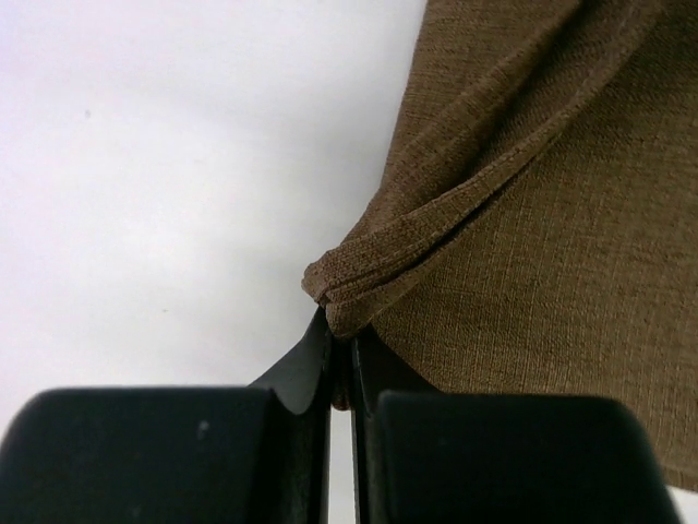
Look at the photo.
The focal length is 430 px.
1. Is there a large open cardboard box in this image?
no
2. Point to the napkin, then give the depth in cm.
x=545, y=273, 15.1 cm
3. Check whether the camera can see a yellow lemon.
no
